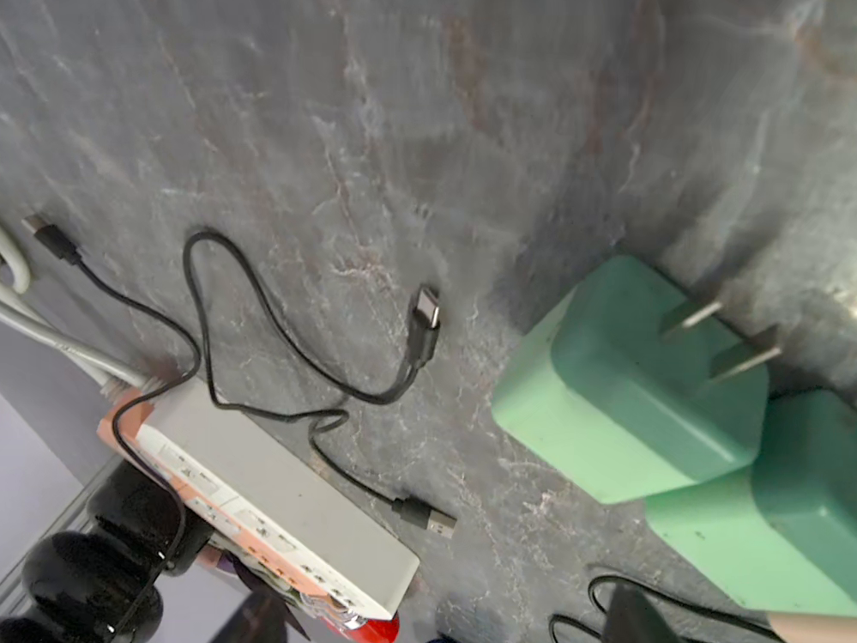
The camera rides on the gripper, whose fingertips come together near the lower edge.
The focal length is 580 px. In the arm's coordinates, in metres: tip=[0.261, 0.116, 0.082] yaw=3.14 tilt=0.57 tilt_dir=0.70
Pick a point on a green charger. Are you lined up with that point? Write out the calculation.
Green charger: pixel (634, 387)
Spot straight below the gripper: (541, 397)
Gap right in the picture ≈ 0.017 m
Gap up in the picture ≈ 0.013 m
Picture right, in the arm's axes = (cos(yaw), sin(yaw)) = (cos(3.14), sin(3.14)) = (-1.000, 0.002)
Picture up, in the arm's axes = (-sin(yaw), cos(yaw)) = (-0.002, -1.000)
Move = gap right * picture right + gap up * picture up = 0.017 * (-1.000, 0.002) + 0.013 * (-0.002, -1.000) = (-0.017, -0.013) m
Target = tip + move = (0.261, 0.116) + (-0.017, -0.013) = (0.244, 0.103) m
Length of the move = sqrt((-0.017)^2 + (-0.013)^2) = 0.021 m
Lined up (within 0.02 m)? 0.021 >= 0.02, so no
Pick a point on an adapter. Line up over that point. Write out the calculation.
Adapter: pixel (823, 534)
Spot straight below the gripper: (541, 397)
Gap right in the picture ≈ 0.058 m
Gap up in the picture ≈ -0.007 m
Picture right, in the arm's axes = (cos(yaw), sin(yaw)) = (cos(3.14), sin(3.14)) = (-1.000, 0.002)
Picture up, in the arm's axes = (-sin(yaw), cos(yaw)) = (-0.002, -1.000)
Move = gap right * picture right + gap up * picture up = 0.058 * (-1.000, 0.002) + (-0.007) * (-0.002, -1.000) = (-0.058, 0.007) m
Target = tip + move = (0.261, 0.116) + (-0.058, 0.007) = (0.203, 0.123) m
Length of the move = sqrt((-0.058)^2 + 0.007^2) = 0.058 m
Lined up before the move (within 0.02 m)? 0.058 >= 0.02, so no
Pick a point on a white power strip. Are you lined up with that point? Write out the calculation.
White power strip: pixel (244, 484)
Spot straight below the gripper: (541, 397)
Gap right in the picture ≈ -0.133 m
Gap up in the picture ≈ -0.161 m
Picture right, in the arm's axes = (cos(yaw), sin(yaw)) = (cos(3.14), sin(3.14)) = (-1.000, 0.002)
Picture up, in the arm's axes = (-sin(yaw), cos(yaw)) = (-0.002, -1.000)
Move = gap right * picture right + gap up * picture up = -0.133 * (-1.000, 0.002) + (-0.161) * (-0.002, -1.000) = (0.133, 0.161) m
Target = tip + move = (0.261, 0.116) + (0.133, 0.161) = (0.394, 0.277) m
Length of the move = sqrt(0.133^2 + 0.161^2) = 0.209 m
Lined up (within 0.02 m)? 0.209 >= 0.02, so no
